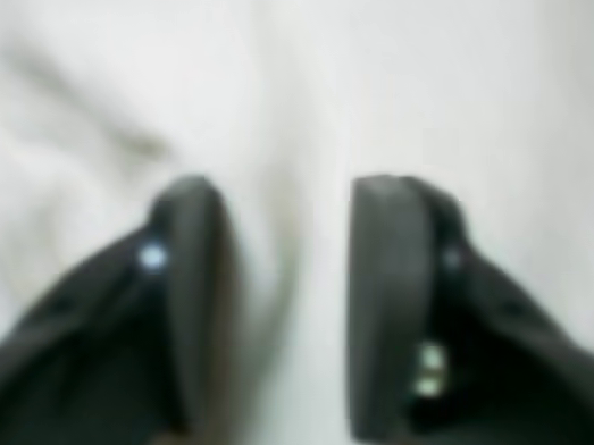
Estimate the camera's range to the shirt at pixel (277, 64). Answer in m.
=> Maybe 0.129 m.
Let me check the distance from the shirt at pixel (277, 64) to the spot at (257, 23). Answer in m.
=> 0.013 m or so.
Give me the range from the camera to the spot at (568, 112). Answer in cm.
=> I'd say 12.7 cm.
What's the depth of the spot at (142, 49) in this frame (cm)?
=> Around 13.9 cm.
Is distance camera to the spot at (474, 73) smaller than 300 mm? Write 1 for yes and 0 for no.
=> 1
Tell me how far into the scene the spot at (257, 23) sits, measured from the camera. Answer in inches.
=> 5.3 in.
